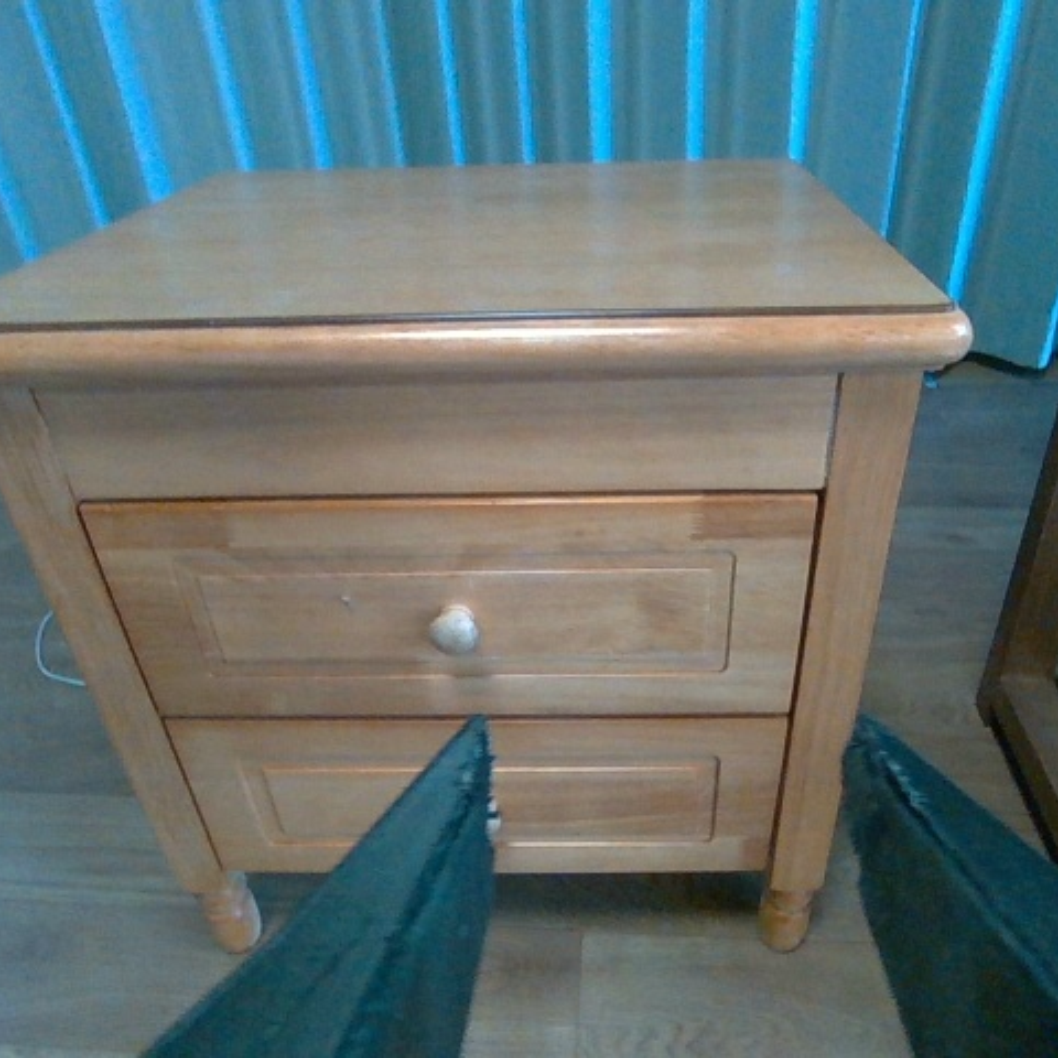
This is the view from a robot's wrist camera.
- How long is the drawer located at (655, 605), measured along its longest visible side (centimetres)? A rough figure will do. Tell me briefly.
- Measured along its longest side, the drawer located at (655, 605) is about 36 centimetres.
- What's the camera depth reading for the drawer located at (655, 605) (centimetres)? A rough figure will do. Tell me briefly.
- From the lens, the drawer located at (655, 605) is about 46 centimetres away.
